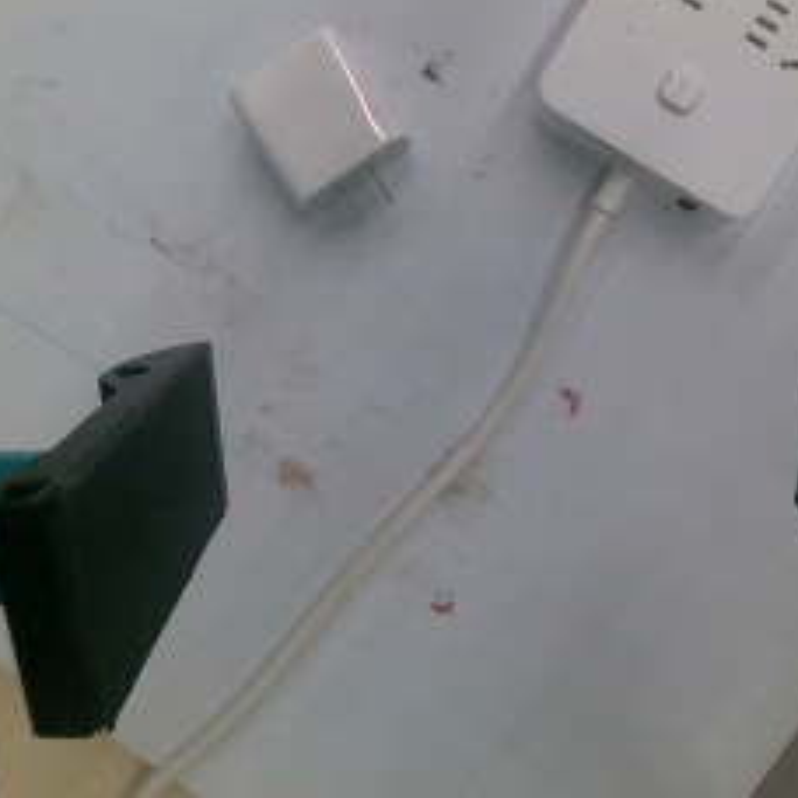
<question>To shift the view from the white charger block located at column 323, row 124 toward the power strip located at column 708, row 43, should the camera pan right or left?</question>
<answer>right</answer>
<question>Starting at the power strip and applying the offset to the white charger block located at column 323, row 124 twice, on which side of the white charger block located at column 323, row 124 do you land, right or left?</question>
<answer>left</answer>
